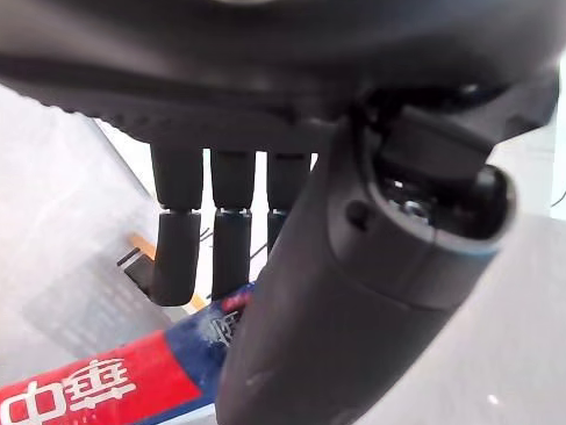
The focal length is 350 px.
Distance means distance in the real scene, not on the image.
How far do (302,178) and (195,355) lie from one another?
7.4 cm

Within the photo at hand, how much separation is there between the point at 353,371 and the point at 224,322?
0.06 metres

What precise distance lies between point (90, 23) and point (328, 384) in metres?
0.07

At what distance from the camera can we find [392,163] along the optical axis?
5.7 centimetres

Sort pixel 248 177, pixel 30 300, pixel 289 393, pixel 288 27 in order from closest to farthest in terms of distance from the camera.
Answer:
1. pixel 288 27
2. pixel 289 393
3. pixel 248 177
4. pixel 30 300

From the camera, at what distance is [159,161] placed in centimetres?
13.6

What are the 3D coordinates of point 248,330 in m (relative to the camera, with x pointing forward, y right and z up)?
(0.078, -0.008, -0.027)

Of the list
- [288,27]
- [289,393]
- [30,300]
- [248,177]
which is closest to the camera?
[288,27]

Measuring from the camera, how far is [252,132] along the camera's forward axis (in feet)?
0.24

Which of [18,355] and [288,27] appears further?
[18,355]

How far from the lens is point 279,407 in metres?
0.07

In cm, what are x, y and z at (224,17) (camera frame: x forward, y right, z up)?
(4.6, -0.8, 2.5)

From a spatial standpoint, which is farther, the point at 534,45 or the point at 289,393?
the point at 289,393

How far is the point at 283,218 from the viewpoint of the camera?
0.14m

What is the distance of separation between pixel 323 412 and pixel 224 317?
2.17 inches

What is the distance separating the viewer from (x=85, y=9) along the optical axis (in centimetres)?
4.5

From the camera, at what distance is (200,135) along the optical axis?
0.255 feet

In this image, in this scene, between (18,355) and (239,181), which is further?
(18,355)

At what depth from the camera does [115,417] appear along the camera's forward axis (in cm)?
11.2

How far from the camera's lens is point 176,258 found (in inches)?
5.82

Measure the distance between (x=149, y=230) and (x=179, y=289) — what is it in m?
0.41

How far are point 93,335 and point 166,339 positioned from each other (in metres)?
0.46

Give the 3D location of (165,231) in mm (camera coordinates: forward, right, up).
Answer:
(147, -50, -8)
